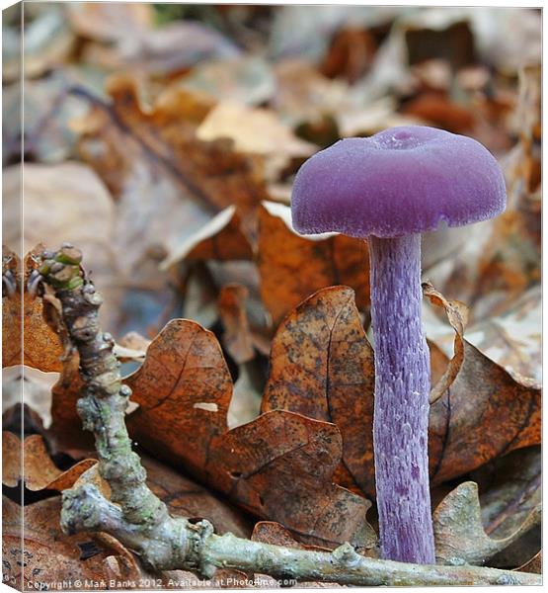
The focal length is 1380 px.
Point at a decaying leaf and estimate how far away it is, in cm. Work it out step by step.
Location: (454, 416)
Endpoints: (273, 355), (539, 434)
Apparent span = √((539 − 273)² + (434 − 355)²) = 277 px
Physical span ≈ 4.5 cm
Distance from the camera = focal length × physical span ÷ apparent span = 1380 × 4.5 ÷ 277 = 22.4 cm
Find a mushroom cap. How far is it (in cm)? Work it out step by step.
Location: (398, 185)
Endpoints: (293, 195), (501, 173)
Apparent span = √((501 − 293)² + (195 − 173)²) = 209 px
Physical span ≈ 2.8 cm
Distance from the camera = focal length × physical span ÷ apparent span = 1380 × 2.8 ÷ 209 = 18.5 cm
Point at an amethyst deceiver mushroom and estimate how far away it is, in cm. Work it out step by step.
Location: (392, 229)
Endpoints: (395, 128), (407, 561)
Apparent span = √((407 − 395)² + (561 − 128)²) = 433 px
Physical span ≈ 6.1 cm
Distance from the camera = focal length × physical span ÷ apparent span = 1380 × 6.1 ÷ 433 = 19.4 cm
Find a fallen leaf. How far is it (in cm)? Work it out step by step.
Location: (210, 448)
Endpoints: (143, 363), (372, 545)
Apparent span = √((372 − 143)² + (545 − 363)²) = 293 px
Physical span ≈ 4.6 cm
Distance from the camera = focal length × physical span ÷ apparent span = 1380 × 4.6 ÷ 293 = 21.7 cm
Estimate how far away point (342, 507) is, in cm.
21.1
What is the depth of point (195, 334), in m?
0.213
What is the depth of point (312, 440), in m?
0.209
